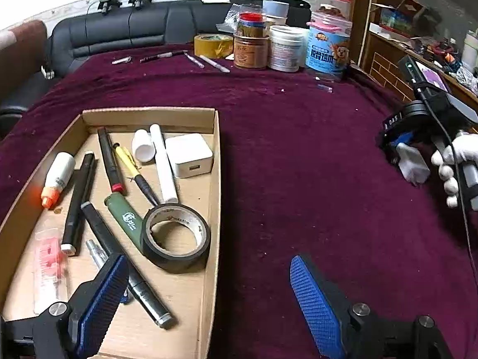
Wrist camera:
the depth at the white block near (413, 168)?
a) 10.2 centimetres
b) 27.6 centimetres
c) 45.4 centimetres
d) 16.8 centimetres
b) 27.6 centimetres
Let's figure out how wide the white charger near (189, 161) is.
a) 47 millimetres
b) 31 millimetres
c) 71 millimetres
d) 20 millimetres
a) 47 millimetres
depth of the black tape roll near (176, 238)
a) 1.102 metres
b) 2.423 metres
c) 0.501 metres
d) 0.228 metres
d) 0.228 metres
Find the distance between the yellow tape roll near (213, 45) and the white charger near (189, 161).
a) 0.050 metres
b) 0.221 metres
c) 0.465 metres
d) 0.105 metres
c) 0.465 metres
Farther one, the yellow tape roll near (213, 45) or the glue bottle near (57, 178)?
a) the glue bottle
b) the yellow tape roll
b) the yellow tape roll
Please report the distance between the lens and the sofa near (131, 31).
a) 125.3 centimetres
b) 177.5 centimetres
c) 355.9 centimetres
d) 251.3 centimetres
a) 125.3 centimetres
